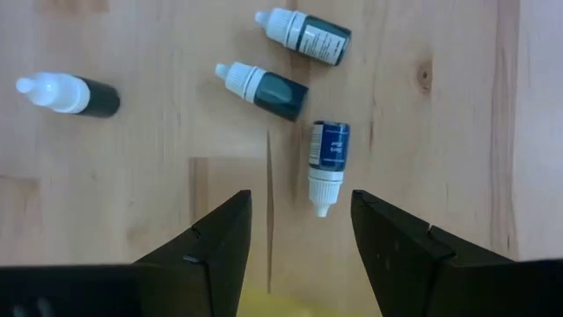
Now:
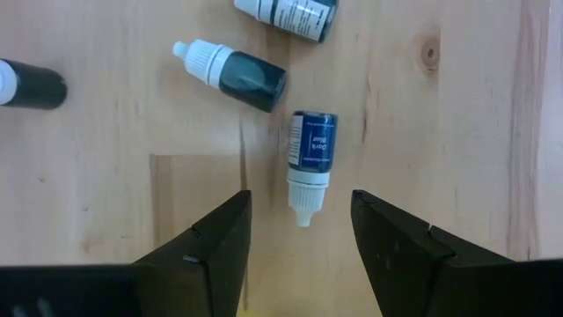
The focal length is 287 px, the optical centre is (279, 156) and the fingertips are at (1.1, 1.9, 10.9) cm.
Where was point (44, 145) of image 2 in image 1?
[98, 148]
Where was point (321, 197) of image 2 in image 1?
[336, 191]
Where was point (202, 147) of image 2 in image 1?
[235, 149]
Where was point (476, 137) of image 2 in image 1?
[462, 145]
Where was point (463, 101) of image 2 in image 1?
[451, 114]
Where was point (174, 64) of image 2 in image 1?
[215, 82]
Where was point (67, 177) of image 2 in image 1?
[116, 175]
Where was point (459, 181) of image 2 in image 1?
[449, 180]
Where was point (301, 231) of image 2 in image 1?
[319, 220]
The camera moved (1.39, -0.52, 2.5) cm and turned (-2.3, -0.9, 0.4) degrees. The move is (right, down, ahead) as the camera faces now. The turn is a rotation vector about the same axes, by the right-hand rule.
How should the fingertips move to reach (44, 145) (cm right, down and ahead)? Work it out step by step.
Match in image 1: (98, 148)
Lens distortion: small
Corrected for the turn = (98, 148) rotated by (2.3, 0.9, -0.4) degrees = (104, 138)
Disparity in x = 104 − 44 = 60 px
Pixels from centre = 104 − 279 = -175 px
Depth = (focal length × move right − pixels from centre × move ahead) / disparity = (287 × 1.39 − (-175) × 2.5) / 60 = (398.93 − (-437.5)) / 60 = 836.43 / 60 = 13.9 cm
Right of the camera ≈ -11.6 cm
Down from the camera ≈ -0.5 cm
Offset = (right, down, depth) − fingertips = (-11.6, -0.5, 13.9) − (1.1, 1.9, 10.9) = (-12.7, -2.4, 3.0) cm
Between the fingers? no
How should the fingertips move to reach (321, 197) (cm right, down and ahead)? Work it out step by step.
Match in image 1: (336, 191)
Lens distortion: small
Corrected for the turn = (336, 191) rotated by (2.3, 0.9, -0.4) degrees = (341, 179)
Disparity in x = 341 − 321 = 20 px
Pixels from centre = 341 − 279 = 62 px
Depth = (focal length × move right − pixels from centre × move ahead) / disparity = (287 × 1.39 − 62 × 2.5) / 20 = (398.93 − 155) / 20 = 243.93 / 20 = 12.2 cm
Right of the camera = (x − centre x) × depth / focal length = (321 − 279) × 12.2 / 287 = 1.8 cm
Down from the camera = (y − centre y) × depth / focal length = (197 − 156) × 12.2 / 287 = 1.7 cm
Offset = (right, down, depth) − fingertips = (1.8, 1.7, 12.2) − (1.1, 1.9, 10.9) = (0.7, -0.2, 1.3) cm
Between the fingers? maybe
